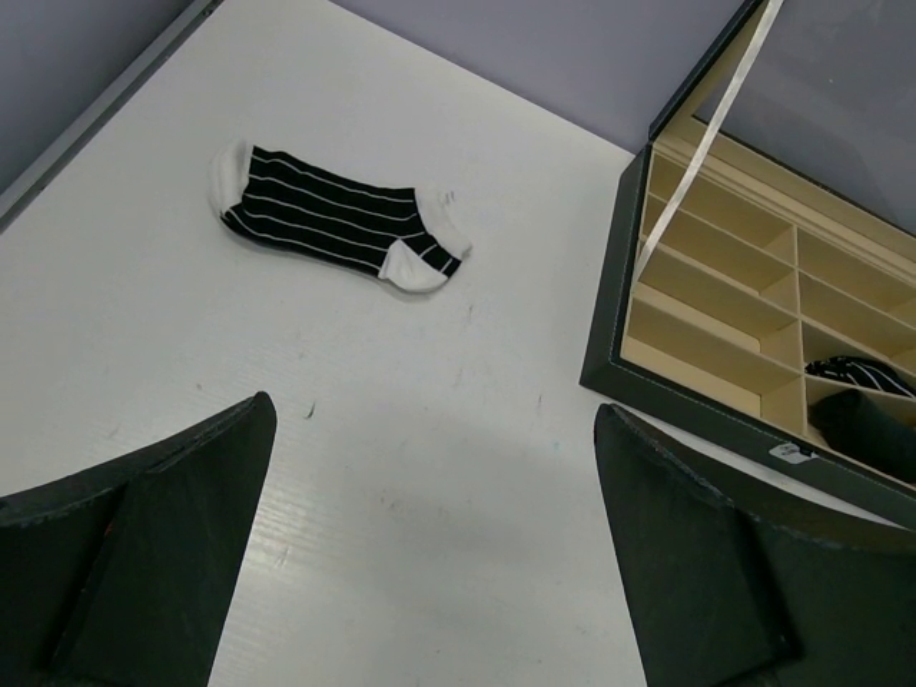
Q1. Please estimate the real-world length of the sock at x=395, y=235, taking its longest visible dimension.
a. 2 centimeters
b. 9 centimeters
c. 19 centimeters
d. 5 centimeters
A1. c

